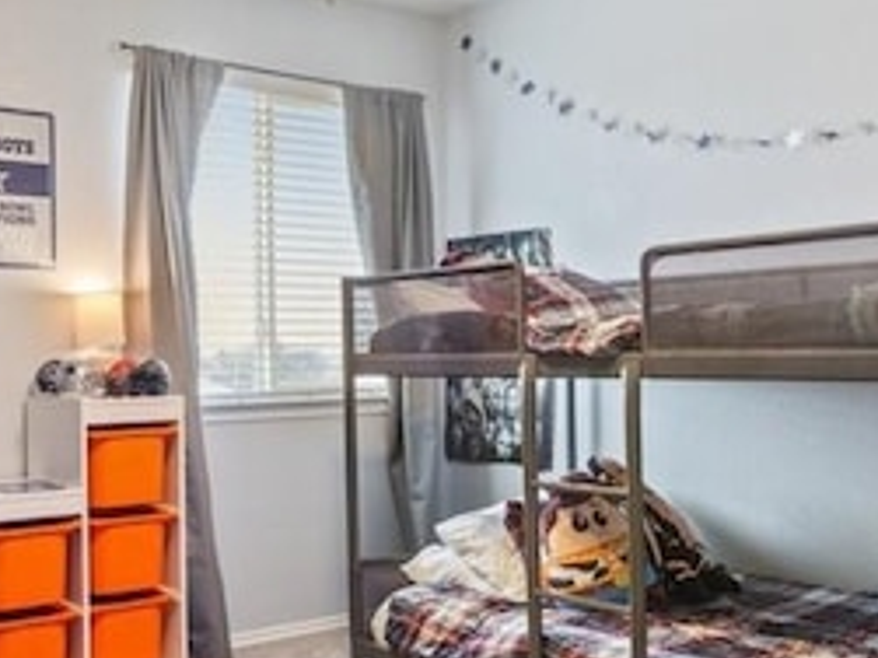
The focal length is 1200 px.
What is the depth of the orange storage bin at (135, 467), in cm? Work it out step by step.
Opposite edges: (86, 467), (173, 467)
True size ≈ 26.9 cm
Size in pixels = 173 − 86 = 87 px
Depth = focal length × true size / size in pixels = 1200 × 26.9 / 87 = 371.0 cm
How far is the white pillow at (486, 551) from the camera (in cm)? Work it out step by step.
Opposite edges: (483, 507), (519, 600)
True size ≈ 31.5 cm
Size in pixels = √((519 − 483)² + (600 − 507)²) = 100 px
Depth = focal length × true size / size in pixels = 1200 × 31.5 / 100 = 378.0 cm
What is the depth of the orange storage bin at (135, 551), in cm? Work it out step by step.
Opposite edges: (128, 515), (128, 596)
True size ≈ 25.1 cm
Size in pixels = 596 − 515 = 81 px
Depth = focal length × true size / size in pixels = 1200 × 25.1 / 81 = 371.9 cm
